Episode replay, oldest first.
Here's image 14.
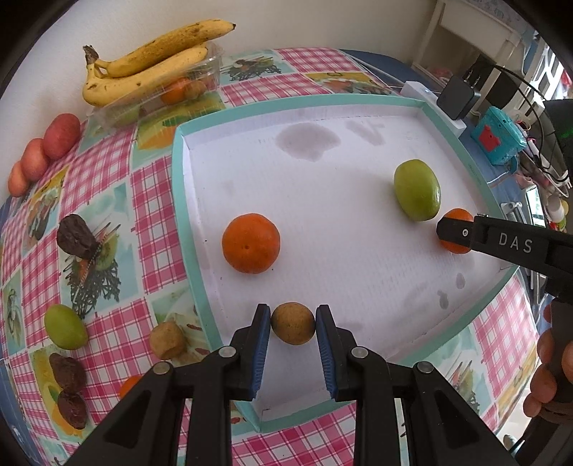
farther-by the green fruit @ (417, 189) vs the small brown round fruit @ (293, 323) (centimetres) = 2.5
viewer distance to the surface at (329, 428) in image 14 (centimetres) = 11.6
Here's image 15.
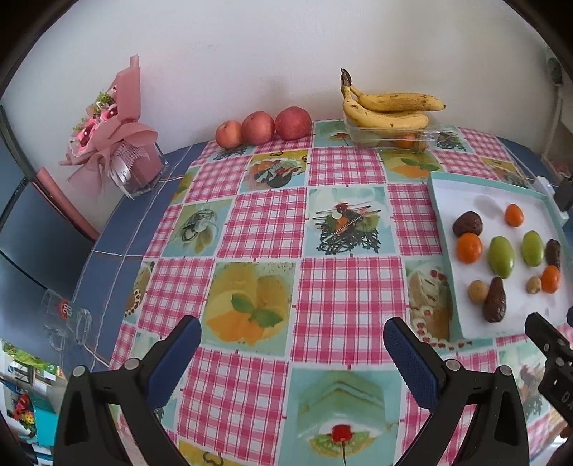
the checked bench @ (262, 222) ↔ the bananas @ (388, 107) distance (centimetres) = 31.1
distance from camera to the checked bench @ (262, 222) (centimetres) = 31.5
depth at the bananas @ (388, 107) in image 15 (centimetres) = 30.8
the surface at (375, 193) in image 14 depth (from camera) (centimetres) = 17.1
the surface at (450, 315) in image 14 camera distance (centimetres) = 14.7
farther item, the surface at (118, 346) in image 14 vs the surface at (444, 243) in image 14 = surface at (444, 243) in image 14
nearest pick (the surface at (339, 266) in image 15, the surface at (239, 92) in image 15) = surface at (339, 266) in image 15
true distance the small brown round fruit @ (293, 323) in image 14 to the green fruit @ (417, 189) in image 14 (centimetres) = 13.0
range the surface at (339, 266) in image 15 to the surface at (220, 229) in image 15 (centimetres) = 18.9
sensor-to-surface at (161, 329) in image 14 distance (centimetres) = 11.5
